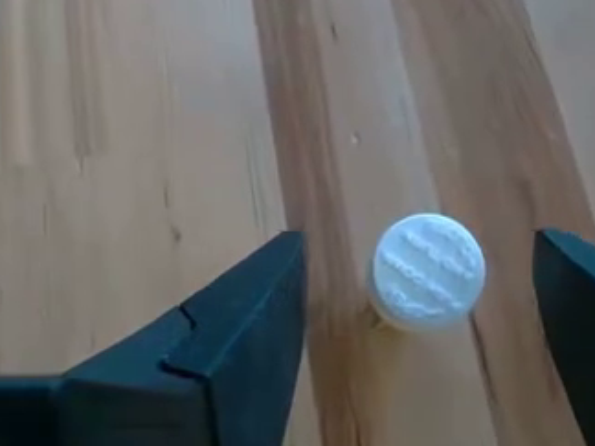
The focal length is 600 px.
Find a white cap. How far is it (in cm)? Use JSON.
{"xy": [428, 259], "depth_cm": 9.6}
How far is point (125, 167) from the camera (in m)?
0.17
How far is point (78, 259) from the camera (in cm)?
16.0
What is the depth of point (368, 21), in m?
0.19
